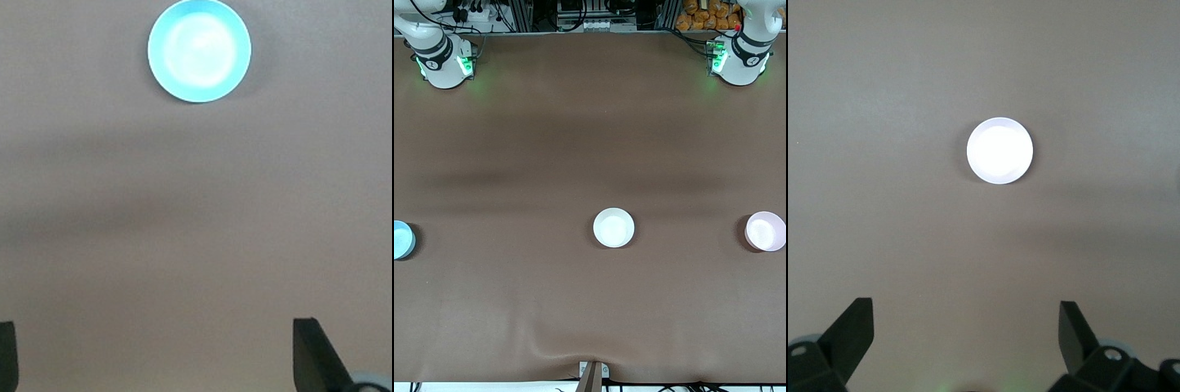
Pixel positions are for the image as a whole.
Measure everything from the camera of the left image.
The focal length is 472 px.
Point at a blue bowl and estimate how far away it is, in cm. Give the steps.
Position in the image: (201, 49)
Edge pixels: (147, 50), (252, 50)
Apparent size = 252 - 147 = 105 px
True size ~ 12.6 cm
Depth = focal length * true size / apparent size = 472 * 12.6 / 105 = 56.6 cm
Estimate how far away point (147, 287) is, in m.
0.66
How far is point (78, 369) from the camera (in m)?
0.69
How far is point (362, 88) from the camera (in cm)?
58.9
